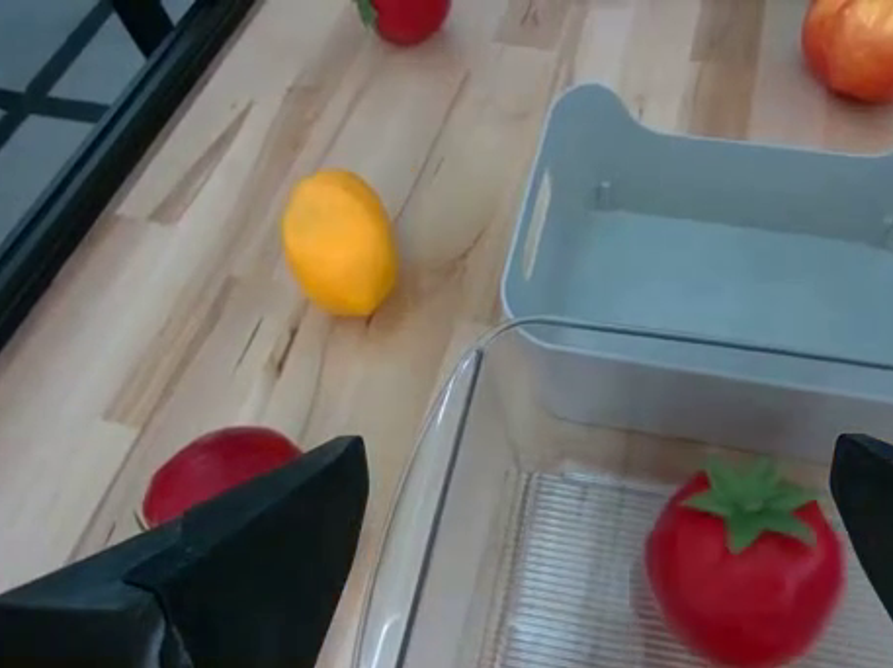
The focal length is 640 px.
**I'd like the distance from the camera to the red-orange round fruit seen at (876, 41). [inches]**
Maybe 13.5 inches.

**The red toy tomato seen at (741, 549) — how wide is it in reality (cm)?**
6.1 centimeters wide.

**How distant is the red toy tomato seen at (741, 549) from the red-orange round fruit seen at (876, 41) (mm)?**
About 299 millimeters.

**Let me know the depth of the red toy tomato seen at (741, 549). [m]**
The red toy tomato seen at (741, 549) sits about 0.202 meters away.

